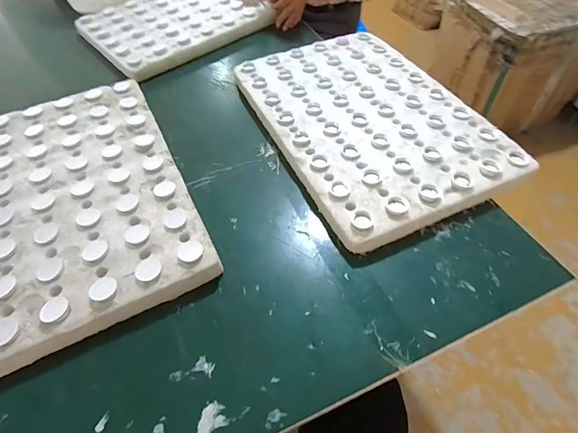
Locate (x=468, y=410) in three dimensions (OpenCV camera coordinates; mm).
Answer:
(538, 583, 1058)

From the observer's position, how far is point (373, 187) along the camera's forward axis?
22.72 inches

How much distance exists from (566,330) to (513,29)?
117.8 centimetres

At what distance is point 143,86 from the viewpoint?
33.75 inches

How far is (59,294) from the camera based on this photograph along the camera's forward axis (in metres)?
0.478

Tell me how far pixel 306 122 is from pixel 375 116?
0.137 metres

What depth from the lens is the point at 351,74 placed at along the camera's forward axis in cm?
79.0

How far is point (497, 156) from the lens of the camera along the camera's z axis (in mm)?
609

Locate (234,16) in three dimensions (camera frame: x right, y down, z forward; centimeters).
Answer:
(-15.7, -57.7, 101.7)

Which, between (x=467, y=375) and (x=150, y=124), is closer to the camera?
(x=150, y=124)

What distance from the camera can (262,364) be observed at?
17.68 inches

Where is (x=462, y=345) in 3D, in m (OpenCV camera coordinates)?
(0.620, 0.462, 1.263)

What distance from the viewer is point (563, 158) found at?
1404 millimetres

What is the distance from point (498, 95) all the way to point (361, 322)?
155.3 cm

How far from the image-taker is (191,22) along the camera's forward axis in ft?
3.334

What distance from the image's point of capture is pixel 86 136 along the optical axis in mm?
693

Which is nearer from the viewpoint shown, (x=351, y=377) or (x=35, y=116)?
(x=351, y=377)

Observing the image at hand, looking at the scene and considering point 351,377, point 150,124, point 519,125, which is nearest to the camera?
point 351,377

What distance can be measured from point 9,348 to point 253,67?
2.265ft

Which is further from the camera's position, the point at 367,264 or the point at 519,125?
the point at 519,125

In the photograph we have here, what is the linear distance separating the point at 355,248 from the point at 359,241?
0.011 meters

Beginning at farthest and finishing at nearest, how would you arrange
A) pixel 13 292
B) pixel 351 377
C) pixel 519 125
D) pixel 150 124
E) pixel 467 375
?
pixel 519 125, pixel 467 375, pixel 150 124, pixel 13 292, pixel 351 377

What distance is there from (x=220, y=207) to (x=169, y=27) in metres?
0.697
